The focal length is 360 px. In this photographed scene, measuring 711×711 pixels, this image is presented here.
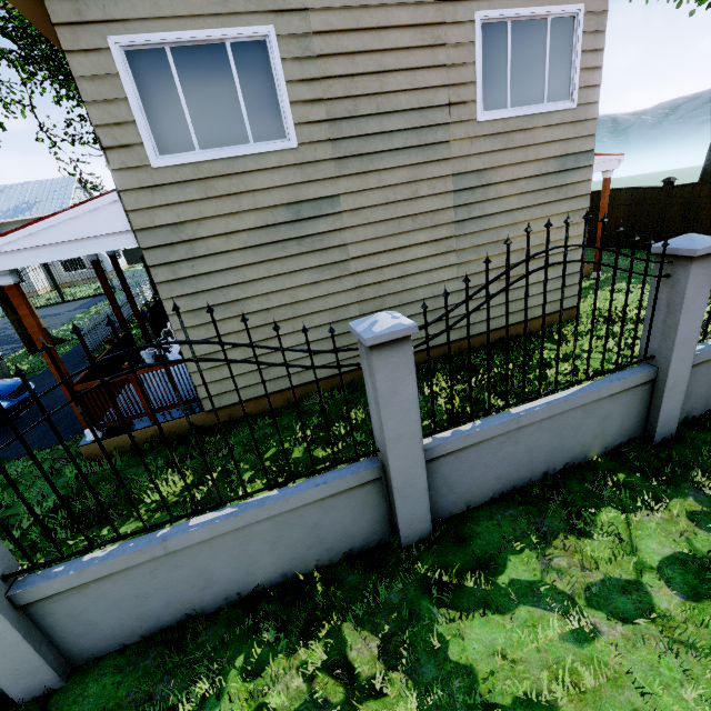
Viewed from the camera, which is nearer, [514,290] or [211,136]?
[211,136]

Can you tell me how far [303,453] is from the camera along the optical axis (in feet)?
17.1

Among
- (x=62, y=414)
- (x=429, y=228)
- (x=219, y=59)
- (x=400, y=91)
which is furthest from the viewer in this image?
(x=62, y=414)

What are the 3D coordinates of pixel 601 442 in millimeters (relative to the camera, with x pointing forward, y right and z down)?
(4172, 2888, 1023)

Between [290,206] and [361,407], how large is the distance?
3365 mm

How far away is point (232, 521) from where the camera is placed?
3010 millimetres

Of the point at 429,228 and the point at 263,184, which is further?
the point at 429,228

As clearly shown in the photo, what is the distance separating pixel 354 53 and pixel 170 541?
249 inches

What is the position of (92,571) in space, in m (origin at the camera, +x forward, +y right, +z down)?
(2.79, -2.06, 1.69)

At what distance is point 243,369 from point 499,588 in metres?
4.72

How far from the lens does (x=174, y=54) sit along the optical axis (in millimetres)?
4492

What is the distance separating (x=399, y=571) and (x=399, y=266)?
184 inches

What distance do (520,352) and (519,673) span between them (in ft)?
17.5

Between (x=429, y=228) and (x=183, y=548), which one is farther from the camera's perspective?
(x=429, y=228)

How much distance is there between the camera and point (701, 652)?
8.11 feet

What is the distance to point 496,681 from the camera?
2.53m

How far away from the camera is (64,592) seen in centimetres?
280

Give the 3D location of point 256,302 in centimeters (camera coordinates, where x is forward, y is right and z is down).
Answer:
(578, -162, -86)

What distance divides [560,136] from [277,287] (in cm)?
569

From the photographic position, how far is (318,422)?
5711 mm

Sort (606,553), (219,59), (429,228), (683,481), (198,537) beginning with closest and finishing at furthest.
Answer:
1. (198,537)
2. (606,553)
3. (683,481)
4. (219,59)
5. (429,228)

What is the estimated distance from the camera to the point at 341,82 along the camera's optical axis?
200 inches

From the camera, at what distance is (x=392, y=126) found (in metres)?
5.47
